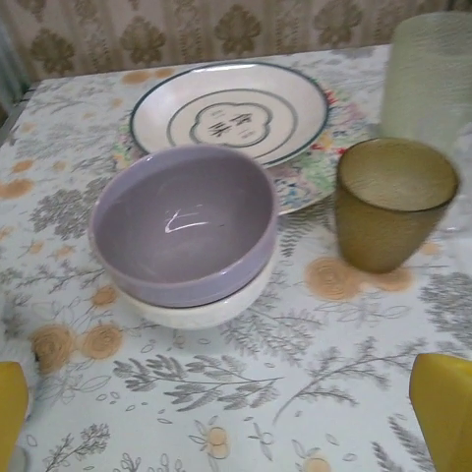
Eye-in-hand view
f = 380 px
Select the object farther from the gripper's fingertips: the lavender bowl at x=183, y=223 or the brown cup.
The brown cup.
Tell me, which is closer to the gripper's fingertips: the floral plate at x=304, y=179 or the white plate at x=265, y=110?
The floral plate.
